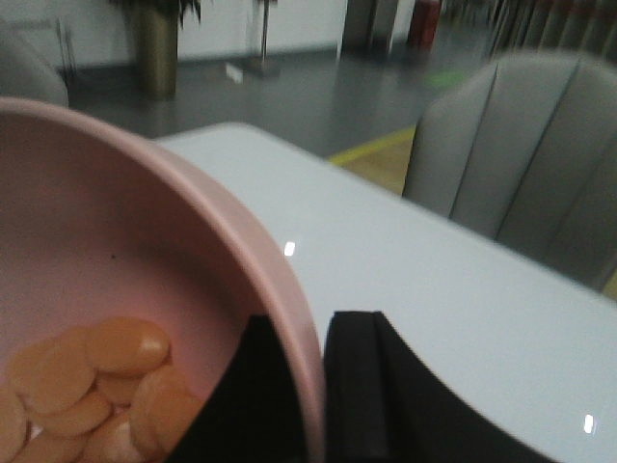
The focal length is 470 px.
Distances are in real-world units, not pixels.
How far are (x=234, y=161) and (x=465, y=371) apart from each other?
0.471m

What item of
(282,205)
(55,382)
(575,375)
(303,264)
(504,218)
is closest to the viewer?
(55,382)

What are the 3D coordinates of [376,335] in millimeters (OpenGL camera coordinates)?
(15, -25, -102)

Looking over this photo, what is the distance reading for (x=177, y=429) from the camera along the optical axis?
0.139 metres

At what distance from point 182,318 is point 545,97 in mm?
1057

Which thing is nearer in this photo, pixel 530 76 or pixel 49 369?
pixel 49 369

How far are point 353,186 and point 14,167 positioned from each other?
25.05 inches

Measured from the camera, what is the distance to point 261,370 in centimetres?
8.8

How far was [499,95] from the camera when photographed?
1.028m

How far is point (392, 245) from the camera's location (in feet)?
1.990

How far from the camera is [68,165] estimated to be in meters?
0.122

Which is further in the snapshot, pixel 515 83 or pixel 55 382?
pixel 515 83

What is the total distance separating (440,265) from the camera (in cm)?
58.1

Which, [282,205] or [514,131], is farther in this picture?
[514,131]

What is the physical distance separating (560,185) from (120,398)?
3.352ft

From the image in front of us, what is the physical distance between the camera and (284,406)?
83 mm

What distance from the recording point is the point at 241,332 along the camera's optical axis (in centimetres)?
13.8

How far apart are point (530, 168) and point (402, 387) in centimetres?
106.9

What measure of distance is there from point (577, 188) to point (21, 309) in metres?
1.024

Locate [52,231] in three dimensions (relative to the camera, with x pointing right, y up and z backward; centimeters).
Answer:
(-7.5, -0.4, -14.2)

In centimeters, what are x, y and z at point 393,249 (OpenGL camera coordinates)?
(11.1, -3.7, -60.0)

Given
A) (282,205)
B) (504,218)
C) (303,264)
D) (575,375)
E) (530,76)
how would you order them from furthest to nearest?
(504,218) → (530,76) → (282,205) → (303,264) → (575,375)

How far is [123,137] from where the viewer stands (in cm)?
8.9
